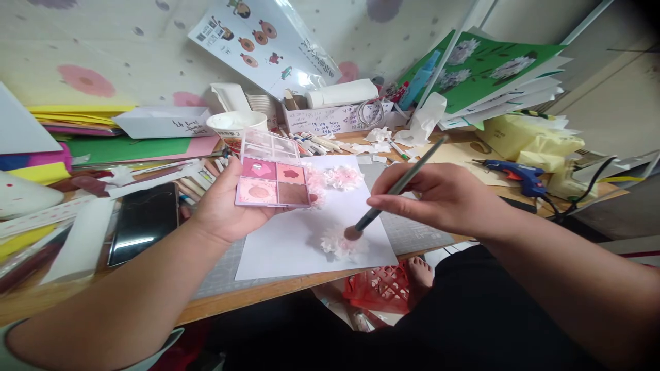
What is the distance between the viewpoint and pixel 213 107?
461 millimetres

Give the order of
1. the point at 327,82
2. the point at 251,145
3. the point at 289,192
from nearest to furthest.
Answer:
the point at 289,192 < the point at 251,145 < the point at 327,82

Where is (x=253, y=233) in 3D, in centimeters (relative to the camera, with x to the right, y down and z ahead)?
(-11.6, 10.0, 24.4)

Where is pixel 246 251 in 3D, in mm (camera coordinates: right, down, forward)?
(-117, 126, 226)

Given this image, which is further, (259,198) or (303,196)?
(303,196)

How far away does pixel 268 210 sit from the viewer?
22.4cm

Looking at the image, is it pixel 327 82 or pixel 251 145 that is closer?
pixel 251 145

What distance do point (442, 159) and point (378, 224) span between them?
31.6 cm

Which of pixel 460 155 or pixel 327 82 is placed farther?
pixel 327 82

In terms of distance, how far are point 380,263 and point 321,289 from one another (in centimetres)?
73.1

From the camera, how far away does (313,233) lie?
9.73 inches

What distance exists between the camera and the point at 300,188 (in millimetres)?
231

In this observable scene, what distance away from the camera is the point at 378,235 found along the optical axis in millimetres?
245

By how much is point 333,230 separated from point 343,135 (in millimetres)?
395

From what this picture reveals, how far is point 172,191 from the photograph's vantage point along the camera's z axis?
28.4 centimetres

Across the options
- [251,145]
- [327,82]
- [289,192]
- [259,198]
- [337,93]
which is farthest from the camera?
[327,82]

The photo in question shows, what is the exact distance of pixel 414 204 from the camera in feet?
0.397

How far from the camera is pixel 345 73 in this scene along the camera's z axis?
48.5 cm

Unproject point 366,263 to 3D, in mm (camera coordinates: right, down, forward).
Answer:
(48, 139, 211)

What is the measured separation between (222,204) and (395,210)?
0.533 ft

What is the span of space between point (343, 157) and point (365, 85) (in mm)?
262

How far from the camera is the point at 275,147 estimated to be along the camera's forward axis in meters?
0.274

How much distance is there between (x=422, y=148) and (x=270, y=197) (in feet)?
1.473
